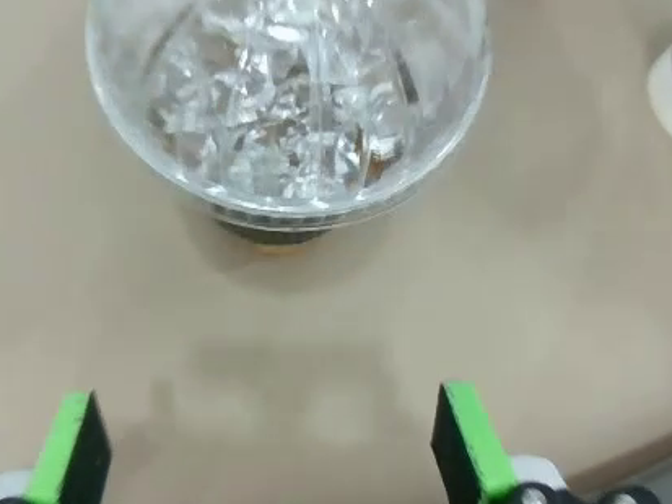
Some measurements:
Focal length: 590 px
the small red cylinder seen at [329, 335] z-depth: no small red cylinder in this image
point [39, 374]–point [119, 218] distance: 80 mm
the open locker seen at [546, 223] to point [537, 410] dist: no open locker in this image
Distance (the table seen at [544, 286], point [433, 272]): 56 mm
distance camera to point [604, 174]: 288 mm
